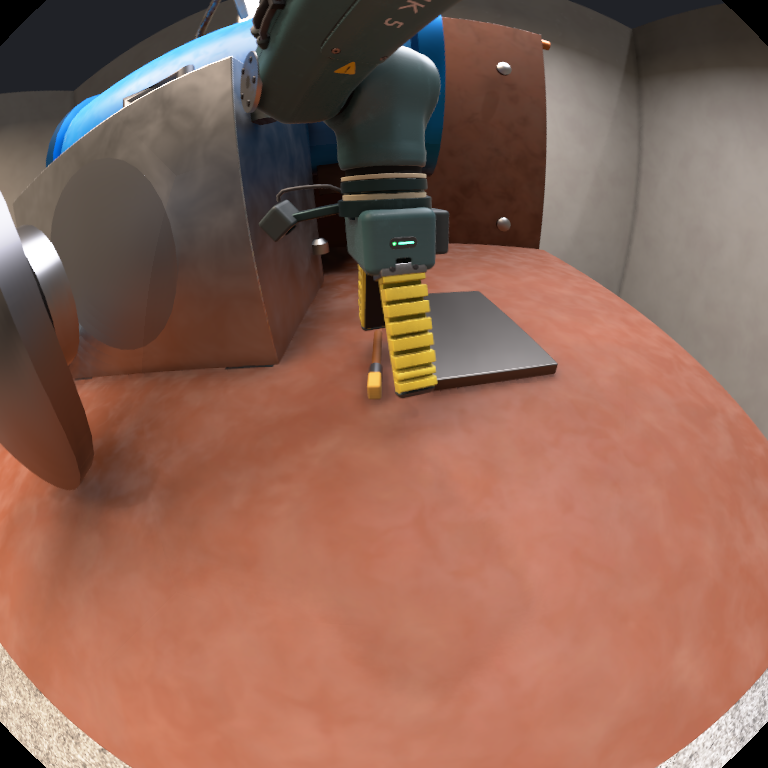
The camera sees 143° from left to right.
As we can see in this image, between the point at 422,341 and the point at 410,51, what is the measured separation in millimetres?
213

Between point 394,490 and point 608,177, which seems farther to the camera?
point 608,177

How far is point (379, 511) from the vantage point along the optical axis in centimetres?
19.1

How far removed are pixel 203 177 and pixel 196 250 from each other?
0.076 meters

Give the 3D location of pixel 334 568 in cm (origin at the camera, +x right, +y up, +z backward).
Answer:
(-2.9, -10.9, -15.9)

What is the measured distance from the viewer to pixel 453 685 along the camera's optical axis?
9.9 cm

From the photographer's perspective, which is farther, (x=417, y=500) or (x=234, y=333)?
(x=234, y=333)

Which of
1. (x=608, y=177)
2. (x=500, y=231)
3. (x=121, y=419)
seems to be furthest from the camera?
(x=608, y=177)

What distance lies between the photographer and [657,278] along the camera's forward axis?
1.512 meters

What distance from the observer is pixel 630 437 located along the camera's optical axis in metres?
0.219

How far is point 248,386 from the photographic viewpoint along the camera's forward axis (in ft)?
1.013

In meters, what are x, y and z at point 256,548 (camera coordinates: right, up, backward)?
(-0.082, -0.106, -0.167)

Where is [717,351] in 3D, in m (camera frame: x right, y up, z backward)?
(1.980, 0.193, -1.044)

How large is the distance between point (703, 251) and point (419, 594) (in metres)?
2.323

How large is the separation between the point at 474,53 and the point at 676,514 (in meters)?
1.106

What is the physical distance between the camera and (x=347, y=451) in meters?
0.234

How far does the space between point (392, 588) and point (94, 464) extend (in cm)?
31.5

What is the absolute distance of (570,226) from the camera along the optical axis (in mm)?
1739

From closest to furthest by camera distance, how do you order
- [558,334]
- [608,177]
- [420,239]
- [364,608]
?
[364,608] → [420,239] → [558,334] → [608,177]

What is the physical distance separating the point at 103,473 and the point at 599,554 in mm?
421

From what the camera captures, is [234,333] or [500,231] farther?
[500,231]

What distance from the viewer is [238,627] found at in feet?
0.404

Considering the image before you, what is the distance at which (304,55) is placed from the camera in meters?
0.079
